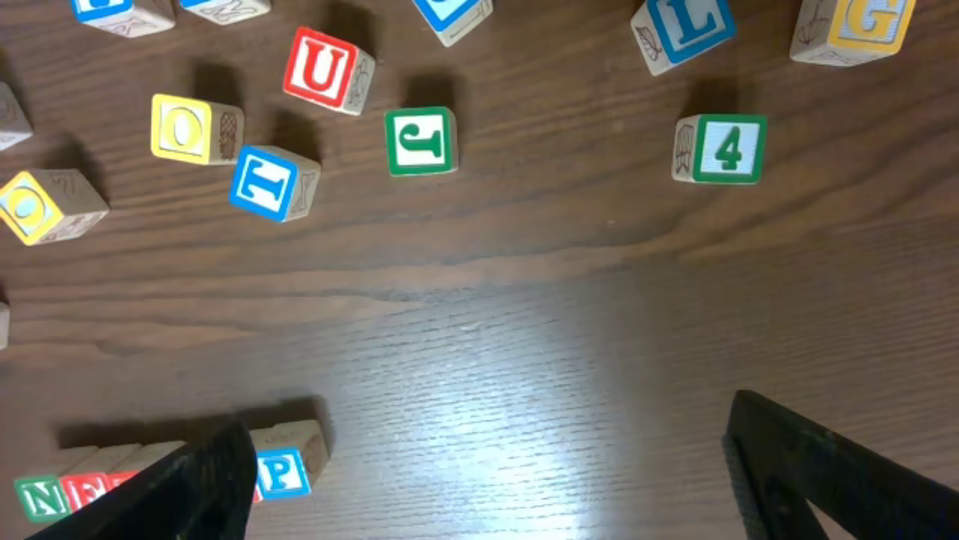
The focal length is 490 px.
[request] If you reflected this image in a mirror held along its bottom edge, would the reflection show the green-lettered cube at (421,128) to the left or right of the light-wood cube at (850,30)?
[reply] left
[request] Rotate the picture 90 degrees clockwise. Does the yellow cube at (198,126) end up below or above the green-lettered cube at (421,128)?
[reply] above
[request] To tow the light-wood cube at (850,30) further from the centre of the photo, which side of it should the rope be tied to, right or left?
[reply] right
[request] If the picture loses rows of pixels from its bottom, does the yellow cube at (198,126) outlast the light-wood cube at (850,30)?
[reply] no
